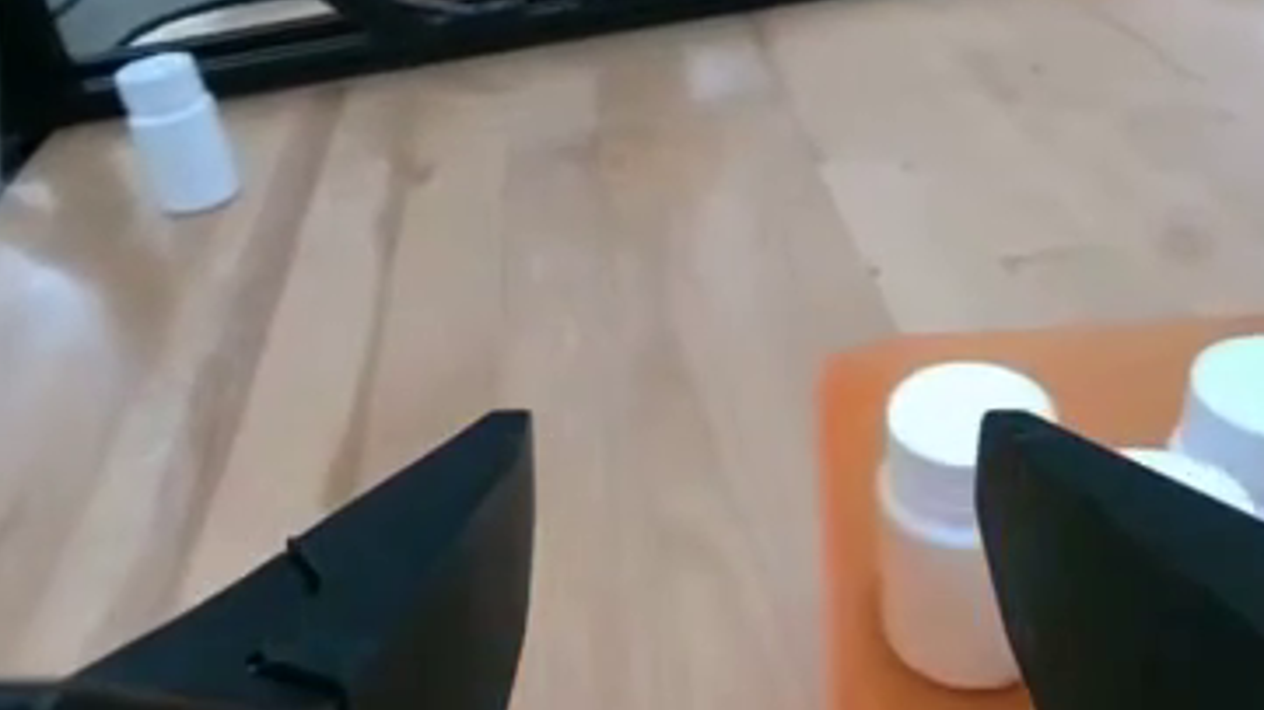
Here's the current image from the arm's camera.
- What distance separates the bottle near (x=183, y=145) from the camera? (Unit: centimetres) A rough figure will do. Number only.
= 53
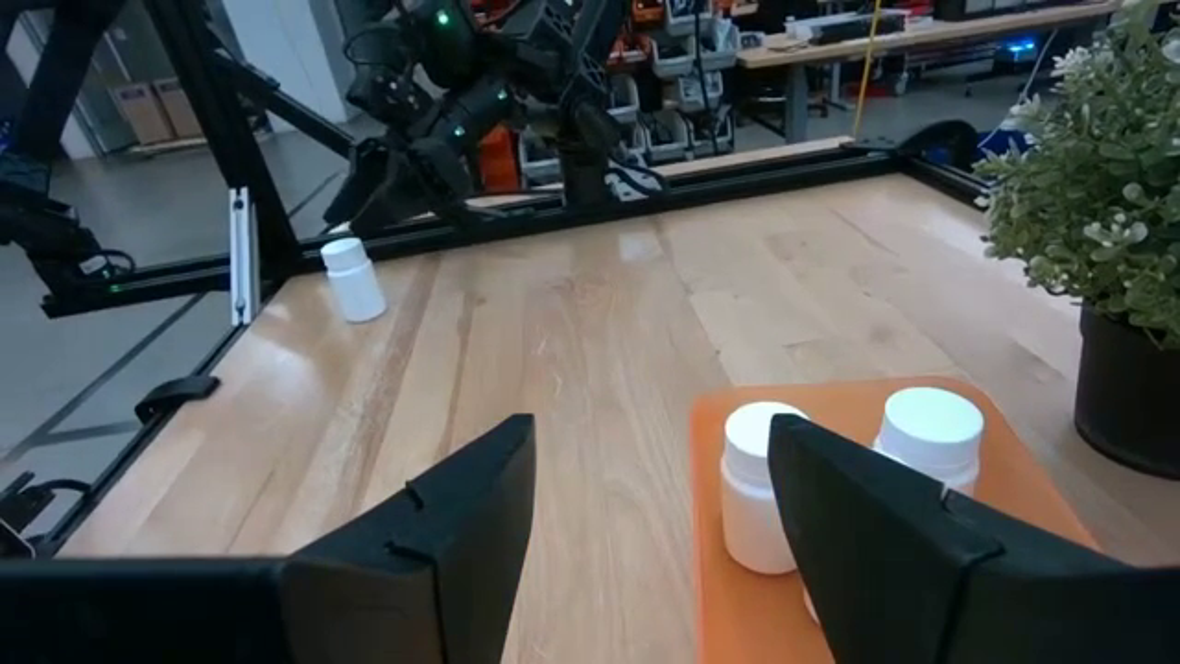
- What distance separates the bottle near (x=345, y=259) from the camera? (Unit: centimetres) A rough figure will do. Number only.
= 52
